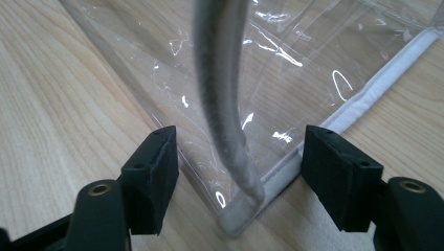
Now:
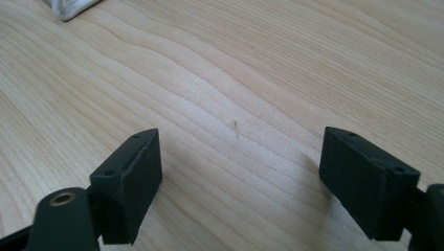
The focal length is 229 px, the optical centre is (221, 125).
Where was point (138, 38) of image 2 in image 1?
out of view
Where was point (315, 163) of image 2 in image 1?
moved
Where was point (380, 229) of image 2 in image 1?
on the gripper
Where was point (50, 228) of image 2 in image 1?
on the gripper
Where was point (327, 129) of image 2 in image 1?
on the gripper
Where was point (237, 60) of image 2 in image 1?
out of view
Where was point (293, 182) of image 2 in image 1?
moved
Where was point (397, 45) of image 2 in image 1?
out of view
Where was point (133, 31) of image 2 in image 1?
out of view
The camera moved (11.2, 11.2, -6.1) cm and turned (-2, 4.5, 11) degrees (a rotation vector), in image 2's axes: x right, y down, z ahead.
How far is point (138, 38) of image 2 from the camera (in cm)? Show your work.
Same point in image 1: out of view, so can't triangulate
Depth: about 15.2 cm
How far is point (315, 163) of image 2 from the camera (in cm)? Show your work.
Same point in image 1: it moved, so can't triangulate
Depth: about 11.1 cm
